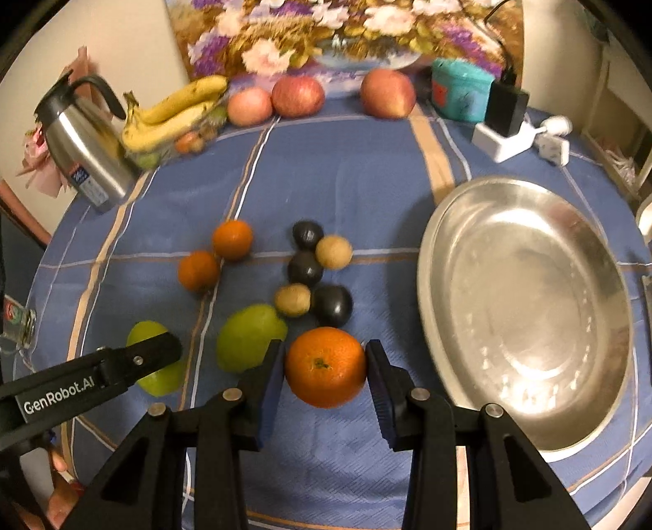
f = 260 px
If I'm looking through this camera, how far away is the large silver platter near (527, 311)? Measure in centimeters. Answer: Close to 15.4cm.
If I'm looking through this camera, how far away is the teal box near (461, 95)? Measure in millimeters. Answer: That's 256mm.
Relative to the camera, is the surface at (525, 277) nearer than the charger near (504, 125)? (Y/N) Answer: Y.
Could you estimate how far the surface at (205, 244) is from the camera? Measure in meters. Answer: 0.231m, roughly.
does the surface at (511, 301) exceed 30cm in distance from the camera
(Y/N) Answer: N.
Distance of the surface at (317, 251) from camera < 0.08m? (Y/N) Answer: N.
